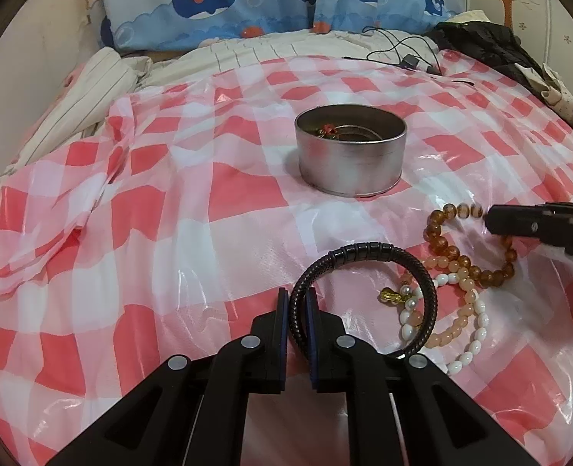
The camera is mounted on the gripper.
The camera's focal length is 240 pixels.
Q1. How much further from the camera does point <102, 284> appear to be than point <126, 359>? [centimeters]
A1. 3

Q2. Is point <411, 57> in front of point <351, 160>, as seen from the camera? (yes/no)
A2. No.

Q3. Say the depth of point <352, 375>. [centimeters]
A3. 6

